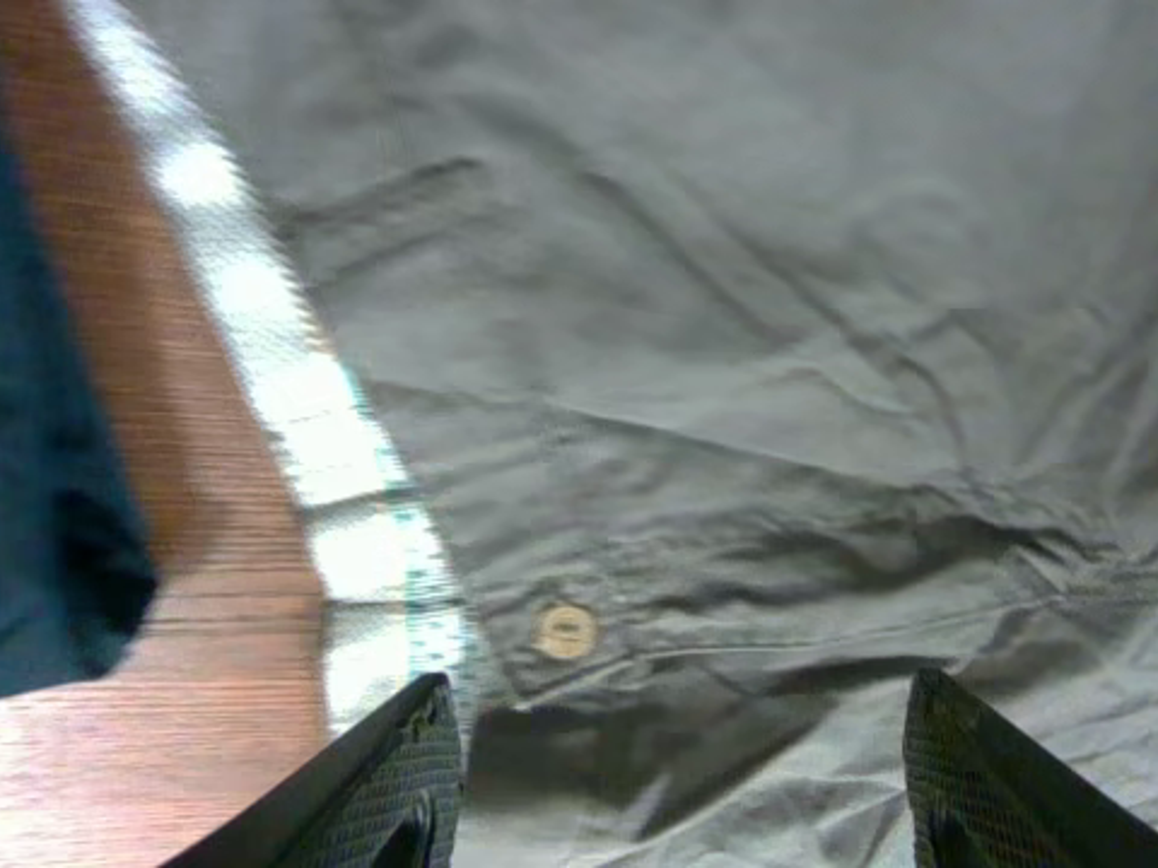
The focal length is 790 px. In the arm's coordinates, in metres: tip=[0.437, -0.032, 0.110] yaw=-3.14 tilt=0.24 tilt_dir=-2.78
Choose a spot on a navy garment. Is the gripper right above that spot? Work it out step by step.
Navy garment: at (34, 570)
Going straight down, the gripper lands at: (582, 396)
Offset right in the picture: about -0.120 m
Offset up in the picture: about -0.023 m
Picture right, in the arm's axes = (cos(yaw), sin(yaw)) = (cos(-3.14), sin(-3.14)) = (-1.000, -0.002)
Picture up, in the arm's axes = (-sin(yaw), cos(yaw)) = (0.002, -1.000)
Move = offset right * picture right + offset up * picture up = -0.120 * (-1.000, -0.002) + (-0.023) * (0.002, -1.000) = (0.120, 0.023) m
Target = tip + move = (0.437, -0.032) + (0.120, 0.023) = (0.557, -0.009) m
Length of the move = sqrt(0.120^2 + 0.023^2) = 0.122 m
Lined up (within 0.02 m)? 0.122 >= 0.02, so no
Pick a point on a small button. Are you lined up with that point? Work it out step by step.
Small button: at (570, 630)
Going straight down, the gripper lands at: (582, 396)
Offset right in the picture: about -0.006 m
Offset up in the picture: about -0.074 m
Picture right, in the arm's axes = (cos(yaw), sin(yaw)) = (cos(-3.14), sin(-3.14)) = (-1.000, -0.002)
Picture up, in the arm's axes = (-sin(yaw), cos(yaw)) = (0.002, -1.000)
Move = offset right * picture right + offset up * picture up = -0.006 * (-1.000, -0.002) + (-0.074) * (0.002, -1.000) = (0.006, 0.074) m
Target = tip + move = (0.437, -0.032) + (0.006, 0.074) = (0.443, 0.042) m
Length of the move = sqrt(0.006^2 + 0.074^2) = 0.074 m
Lined up (within 0.02 m)? 0.074 >= 0.02, so no
